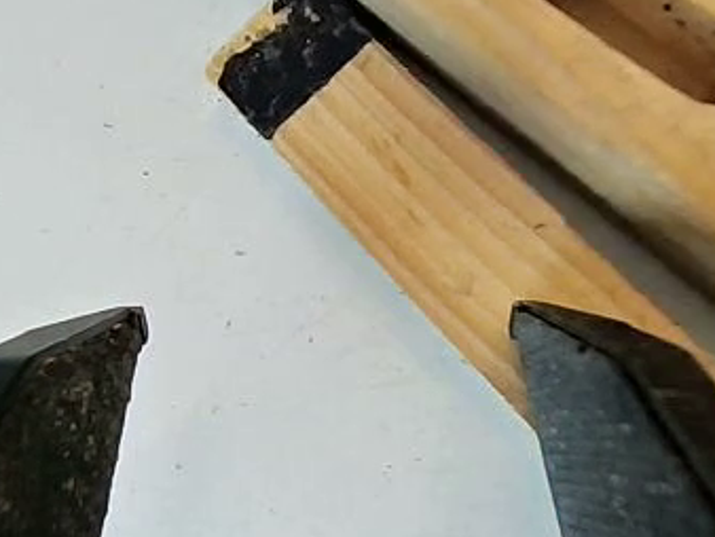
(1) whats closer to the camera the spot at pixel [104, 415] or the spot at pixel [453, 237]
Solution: The spot at pixel [104, 415] sits closer.
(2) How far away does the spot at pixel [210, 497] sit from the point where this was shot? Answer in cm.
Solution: 12.3cm or so.
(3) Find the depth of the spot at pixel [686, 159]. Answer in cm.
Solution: It's 9.7cm away.
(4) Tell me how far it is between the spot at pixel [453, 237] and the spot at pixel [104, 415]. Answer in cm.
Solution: That's roughly 6.1cm.
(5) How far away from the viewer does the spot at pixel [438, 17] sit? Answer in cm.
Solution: Roughly 11.2cm from the viewpoint.
